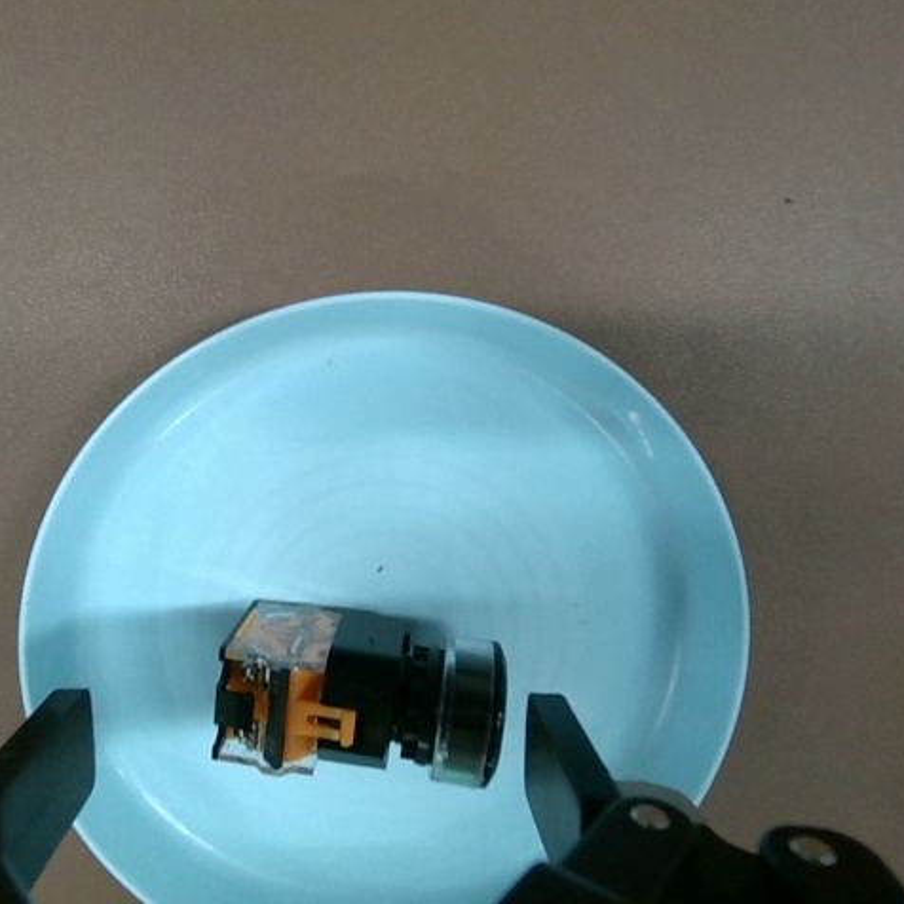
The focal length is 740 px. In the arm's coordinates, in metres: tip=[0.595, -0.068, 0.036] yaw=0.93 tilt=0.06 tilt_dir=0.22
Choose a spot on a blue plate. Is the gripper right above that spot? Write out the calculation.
Blue plate: at (388, 449)
Where the gripper would land: (309, 724)
Error right in the picture ≈ 0.022 m
Error up in the picture ≈ 0.059 m
Picture right, in the arm's axes = (cos(yaw), sin(yaw)) = (cos(0.93), sin(0.93)) = (0.598, 0.802)
Picture up, in the arm's axes = (-sin(yaw), cos(yaw)) = (-0.802, 0.598)
Move = error right · picture right + error up · picture up = 0.022 · (0.598, 0.802) + 0.059 · (-0.802, 0.598) = (-0.034, 0.053) m
Goal = tip + move = (0.595, -0.068) + (-0.034, 0.053) = (0.561, -0.015) m
Distance to move = √((-0.034)² + 0.053²) = 0.063 m
Lined up (within 0.02 m)? 0.063 ≥ 0.02, so no
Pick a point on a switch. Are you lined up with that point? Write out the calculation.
Switch: at (350, 692)
Where the gripper would land: (309, 724)
Error right in the picture ≈ 0.010 m
Error up in the picture ≈ 0.007 m
Picture right, in the arm's axes = (cos(yaw), sin(yaw)) = (cos(0.93), sin(0.93)) = (0.598, 0.802)
Picture up, in the arm's axes = (-sin(yaw), cos(yaw)) = (-0.802, 0.598)
Move = error right · picture right + error up · picture up = 0.010 · (0.598, 0.802) + 0.007 · (-0.802, 0.598) = (0.000, 0.012) m
Goal = tip + move = (0.595, -0.068) + (0.000, 0.012) = (0.595, -0.056) m
Distance to move = √(0.000² + 0.012²) = 0.012 m
Lined up (within 0.02 m)? 0.012 < 0.02, so yes
